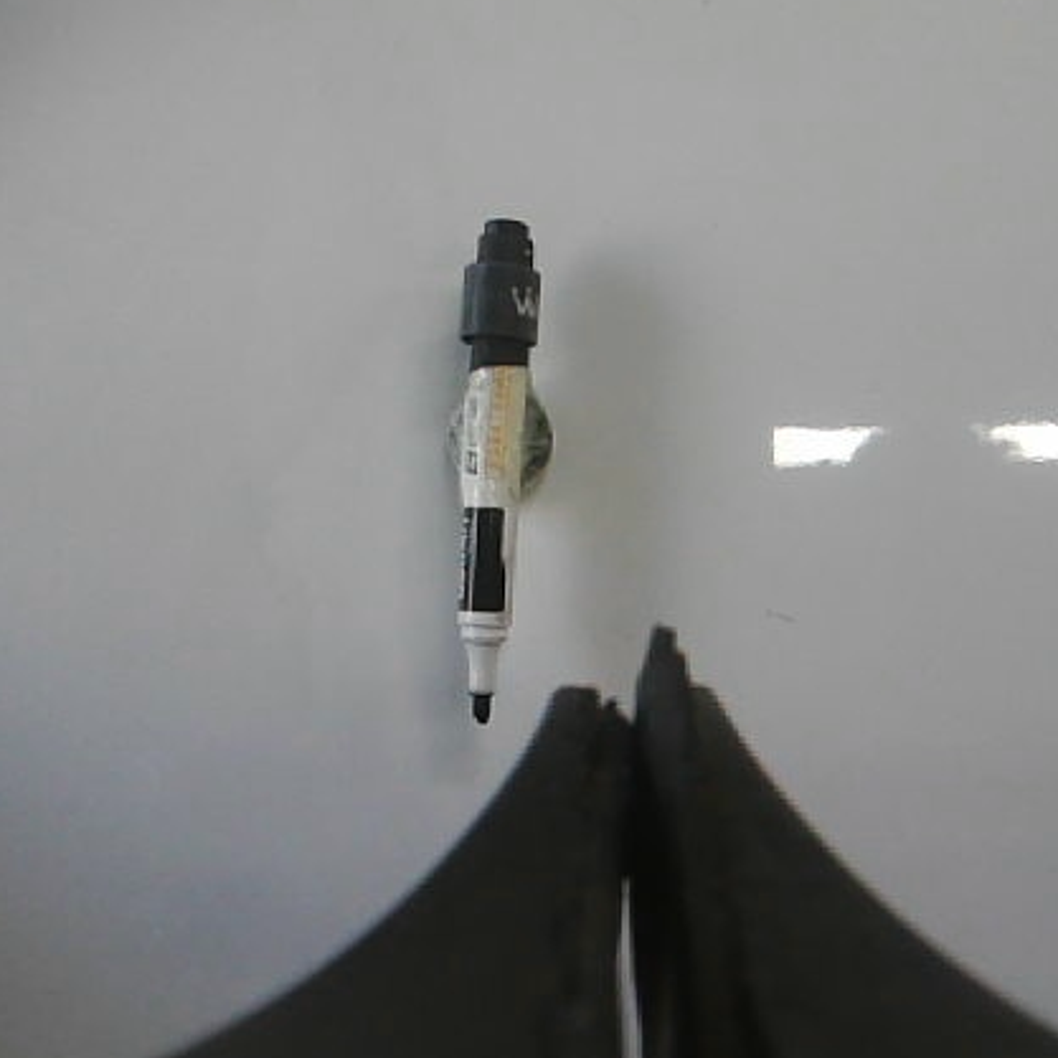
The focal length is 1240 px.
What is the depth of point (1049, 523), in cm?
35.8
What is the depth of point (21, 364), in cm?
37.3
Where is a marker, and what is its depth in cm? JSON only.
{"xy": [498, 282], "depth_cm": 33.9}
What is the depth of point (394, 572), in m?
0.365
